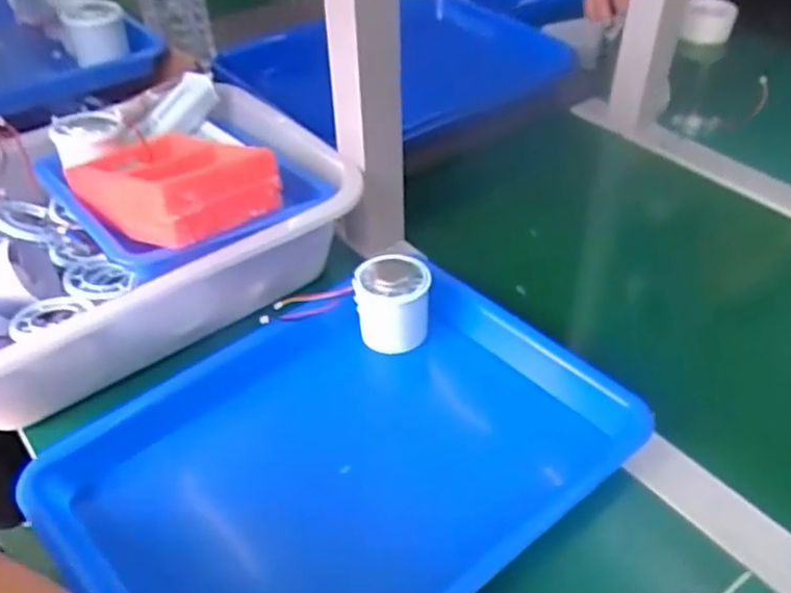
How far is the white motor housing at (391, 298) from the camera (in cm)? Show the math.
Edges: (391, 253), (391, 355)
True size ≈ 7.7 cm
Size in the image = 355 - 253 = 102 px
Focal length ≈ 710 px
Depth = focal length * true size / size in the image = 710 * 7.7 / 102 = 53.6 cm
